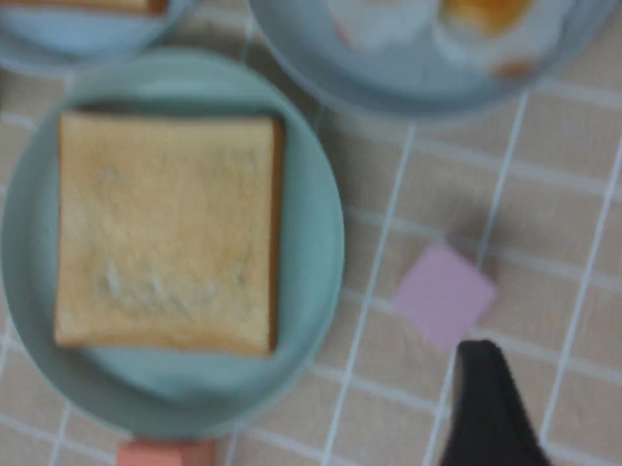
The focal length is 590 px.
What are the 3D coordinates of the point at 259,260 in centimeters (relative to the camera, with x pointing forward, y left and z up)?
(28.8, 2.5, -1.3)

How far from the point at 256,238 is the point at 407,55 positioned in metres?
0.117

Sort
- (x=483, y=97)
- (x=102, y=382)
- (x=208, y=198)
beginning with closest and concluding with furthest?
(x=483, y=97), (x=208, y=198), (x=102, y=382)

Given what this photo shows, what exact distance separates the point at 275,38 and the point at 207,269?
0.119 metres

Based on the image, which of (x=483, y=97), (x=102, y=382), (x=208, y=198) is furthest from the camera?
(x=102, y=382)

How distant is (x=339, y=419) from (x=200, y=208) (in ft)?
0.415

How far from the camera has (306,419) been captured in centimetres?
29.8

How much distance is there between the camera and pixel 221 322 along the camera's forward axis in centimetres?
29.3

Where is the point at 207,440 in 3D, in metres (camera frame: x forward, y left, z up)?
(0.299, 0.052, -0.105)

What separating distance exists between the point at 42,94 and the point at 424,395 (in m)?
0.267

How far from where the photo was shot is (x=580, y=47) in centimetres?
27.2

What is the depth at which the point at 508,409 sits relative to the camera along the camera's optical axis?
88 millimetres

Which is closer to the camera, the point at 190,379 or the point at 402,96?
the point at 402,96

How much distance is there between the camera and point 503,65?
273 millimetres

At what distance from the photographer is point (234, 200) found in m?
0.292

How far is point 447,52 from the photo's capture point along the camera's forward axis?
28.4 centimetres

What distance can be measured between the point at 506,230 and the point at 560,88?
0.072 meters

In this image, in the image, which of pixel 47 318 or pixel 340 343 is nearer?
pixel 340 343

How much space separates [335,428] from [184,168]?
0.150 meters

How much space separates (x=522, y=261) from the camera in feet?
0.902

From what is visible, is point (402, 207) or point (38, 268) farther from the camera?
point (38, 268)

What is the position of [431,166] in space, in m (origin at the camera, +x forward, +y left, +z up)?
(0.288, -0.060, 0.033)

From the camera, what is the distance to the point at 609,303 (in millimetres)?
264
